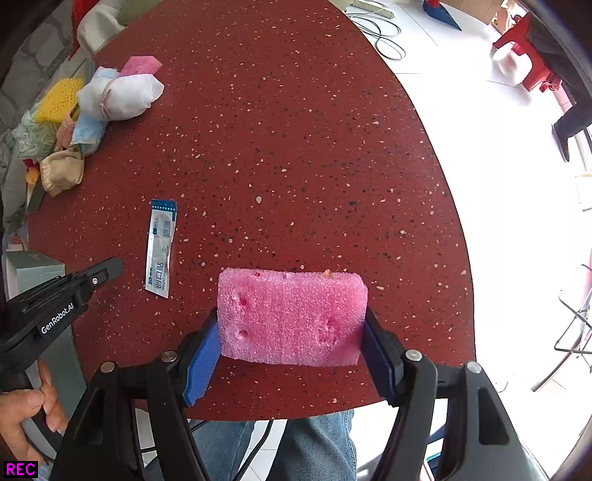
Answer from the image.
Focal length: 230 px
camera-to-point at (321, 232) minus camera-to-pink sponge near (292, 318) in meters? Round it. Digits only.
0.06
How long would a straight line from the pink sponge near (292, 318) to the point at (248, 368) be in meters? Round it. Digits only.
0.11
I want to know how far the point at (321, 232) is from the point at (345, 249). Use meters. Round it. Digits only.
0.02
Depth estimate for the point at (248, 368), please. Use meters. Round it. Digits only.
0.18
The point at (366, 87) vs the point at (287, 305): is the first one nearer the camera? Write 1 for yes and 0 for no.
0
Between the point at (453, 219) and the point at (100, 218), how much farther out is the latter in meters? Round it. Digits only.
0.06
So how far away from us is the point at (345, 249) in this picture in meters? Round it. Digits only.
0.16
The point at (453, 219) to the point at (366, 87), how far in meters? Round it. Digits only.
0.13
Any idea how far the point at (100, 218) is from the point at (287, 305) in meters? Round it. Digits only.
0.25
